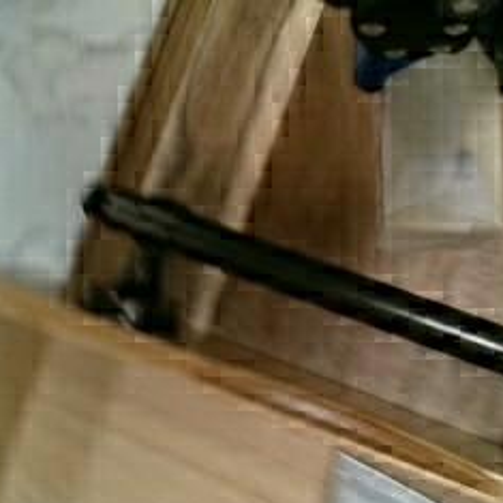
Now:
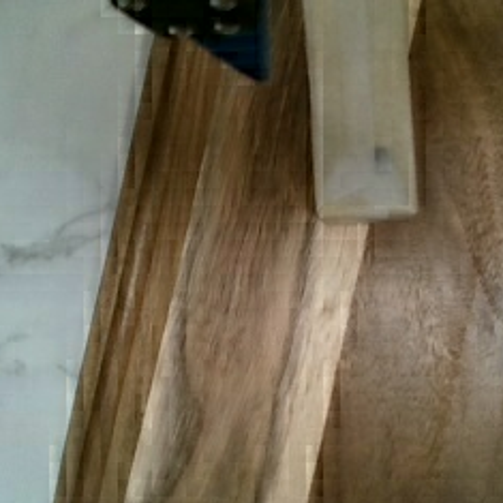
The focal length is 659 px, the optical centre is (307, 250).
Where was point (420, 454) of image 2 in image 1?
[319, 188]
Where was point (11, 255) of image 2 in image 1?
[90, 53]
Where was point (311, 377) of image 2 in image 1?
[261, 136]
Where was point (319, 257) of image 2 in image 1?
[277, 66]
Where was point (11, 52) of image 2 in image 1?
out of view
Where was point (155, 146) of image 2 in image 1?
out of view
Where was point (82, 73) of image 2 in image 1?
out of view
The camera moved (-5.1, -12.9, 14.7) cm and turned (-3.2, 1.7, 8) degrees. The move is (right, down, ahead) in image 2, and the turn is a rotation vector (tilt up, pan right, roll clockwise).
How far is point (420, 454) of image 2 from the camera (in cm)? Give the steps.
In image 1: (319, 188)
Lens distortion: small
With the camera's turn undone = (319, 188) rotated by (3.2, -1.7, -8) degrees = (288, 151)
Shift in y = 151 - 454 = -303 px
Pixels from centre = 151 - 250 = -99 px
Depth = (focal length · move down - pixels from centre · move ahead) / shift = (659 · (-12.9) - (-99) · 14.7) / (-303) = (-8501.1 - (-1455.3)) / (-303) = -7045.8 / (-303) = 23.3 cm
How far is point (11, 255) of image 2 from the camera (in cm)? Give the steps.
In image 1: (90, 53)
Lens distortion: small
With the camera's turn undone = (90, 53) rotated by (3.2, -1.7, -8) degrees = (35, 45)
Shift in y = 45 - 255 = -210 px
Pixels from centre = 45 - 250 = -205 px
Depth = (focal length · move down - pixels from centre · move ahead) / shift = (659 · (-12.9) - (-205) · 14.7) / (-210) = (-8501.1 - (-3013.5)) / (-210) = -5487.6 / (-210) = 26.1 cm
